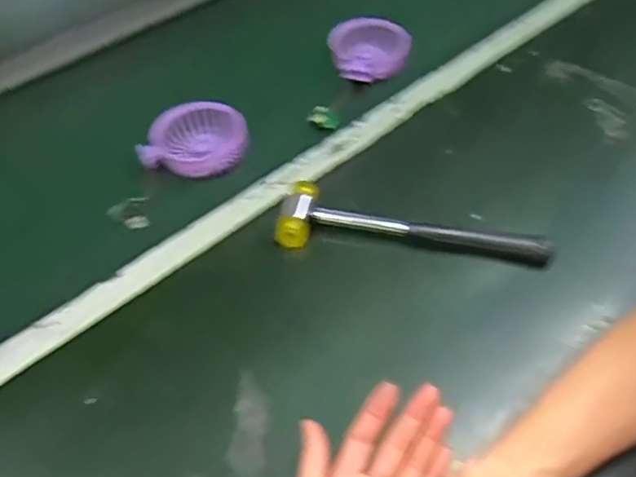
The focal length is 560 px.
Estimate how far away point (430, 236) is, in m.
0.486
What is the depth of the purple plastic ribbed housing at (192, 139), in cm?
59.1
